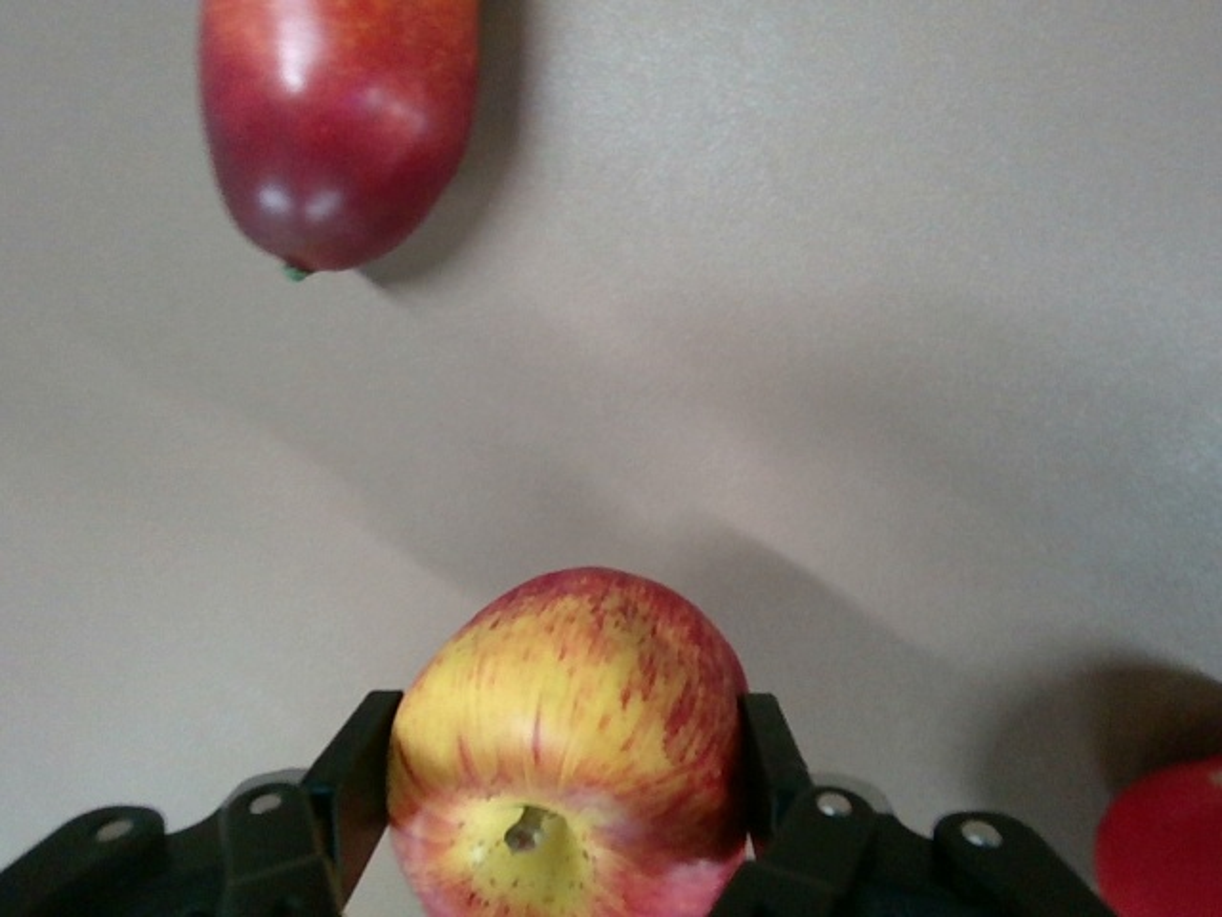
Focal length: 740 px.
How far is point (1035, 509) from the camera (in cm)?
20.1
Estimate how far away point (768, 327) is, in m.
0.206
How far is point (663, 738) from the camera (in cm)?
12.7
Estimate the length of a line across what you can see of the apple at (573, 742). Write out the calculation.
True span ≈ 6.4 cm
Edges: (392, 742), (739, 742)
Span in pixels = 739 - 392 = 347 px
